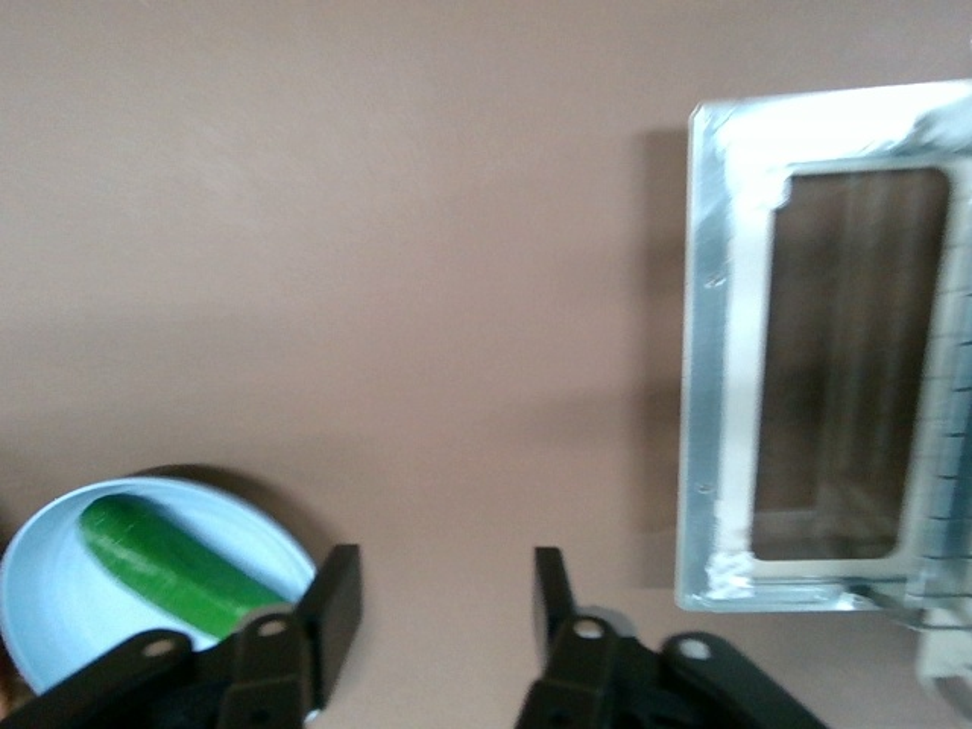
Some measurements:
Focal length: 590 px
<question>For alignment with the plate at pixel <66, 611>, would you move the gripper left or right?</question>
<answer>From what I can see, left.</answer>
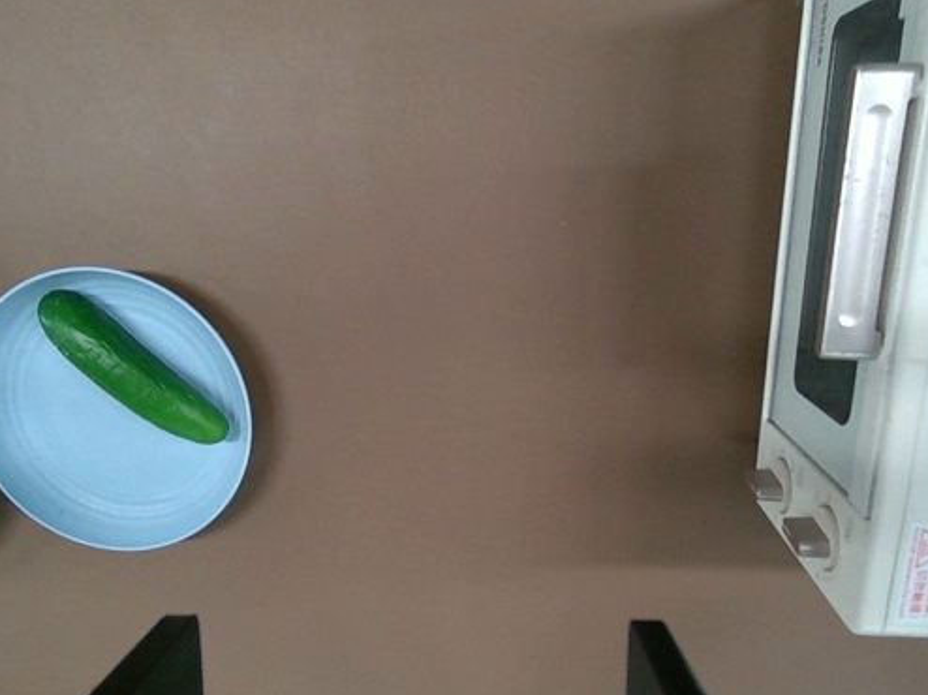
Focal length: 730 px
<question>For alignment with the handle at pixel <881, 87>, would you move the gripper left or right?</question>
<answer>From what I can see, right.</answer>
